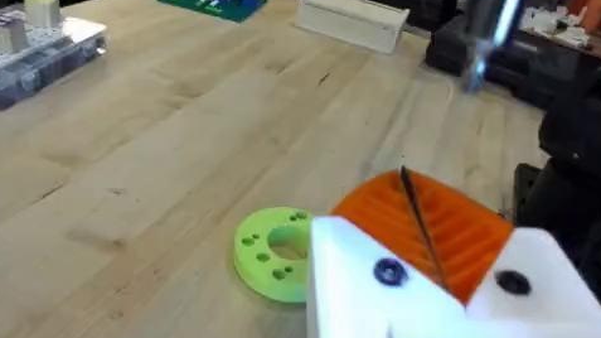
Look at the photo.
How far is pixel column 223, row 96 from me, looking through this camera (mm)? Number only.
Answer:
565
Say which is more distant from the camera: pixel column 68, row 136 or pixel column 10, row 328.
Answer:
pixel column 68, row 136
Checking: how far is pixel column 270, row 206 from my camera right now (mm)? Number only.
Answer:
419
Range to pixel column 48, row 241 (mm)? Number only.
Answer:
343
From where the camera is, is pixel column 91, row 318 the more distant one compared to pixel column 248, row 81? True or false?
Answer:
false
